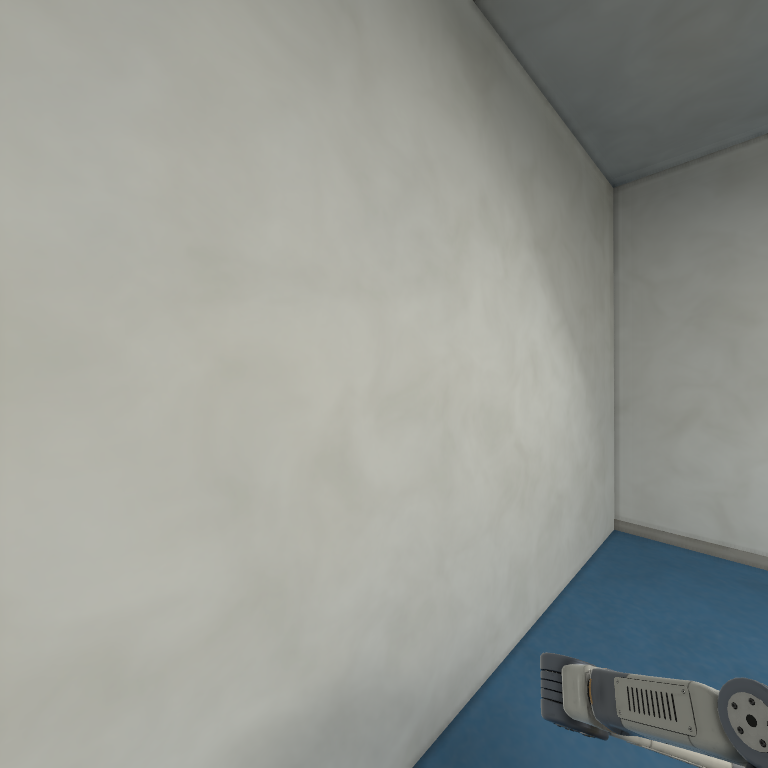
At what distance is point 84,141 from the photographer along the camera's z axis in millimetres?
675

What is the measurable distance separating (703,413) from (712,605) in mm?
1453

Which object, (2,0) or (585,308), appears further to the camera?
(585,308)

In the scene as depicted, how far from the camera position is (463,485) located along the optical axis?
62.00 inches

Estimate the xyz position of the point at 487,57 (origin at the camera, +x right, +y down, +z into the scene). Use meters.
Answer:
(0.516, -1.629, 1.707)

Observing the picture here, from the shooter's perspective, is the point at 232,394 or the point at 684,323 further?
the point at 684,323

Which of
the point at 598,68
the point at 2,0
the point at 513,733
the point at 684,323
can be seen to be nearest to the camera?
the point at 2,0

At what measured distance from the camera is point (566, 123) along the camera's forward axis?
2.422 m

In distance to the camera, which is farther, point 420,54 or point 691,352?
point 691,352

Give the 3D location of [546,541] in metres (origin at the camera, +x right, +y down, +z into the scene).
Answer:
(1.056, 1.024, 2.224)

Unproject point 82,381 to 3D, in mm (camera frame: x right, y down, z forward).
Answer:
(-594, -5, 674)

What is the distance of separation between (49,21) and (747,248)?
4006 millimetres

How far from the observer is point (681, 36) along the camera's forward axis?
5.930 ft

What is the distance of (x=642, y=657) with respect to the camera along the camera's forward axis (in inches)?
72.32

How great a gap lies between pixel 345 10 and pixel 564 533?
2.992m

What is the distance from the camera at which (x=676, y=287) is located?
9.725 feet

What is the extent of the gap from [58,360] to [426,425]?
1.106 meters

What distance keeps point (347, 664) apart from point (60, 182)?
1472 millimetres

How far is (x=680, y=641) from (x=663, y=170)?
358.6 centimetres

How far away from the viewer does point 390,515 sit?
49.39 inches

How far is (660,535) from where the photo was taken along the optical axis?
10.095 feet

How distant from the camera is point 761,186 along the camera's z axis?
259.1 cm

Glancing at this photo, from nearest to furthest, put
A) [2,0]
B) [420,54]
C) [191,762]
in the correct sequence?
[2,0]
[191,762]
[420,54]
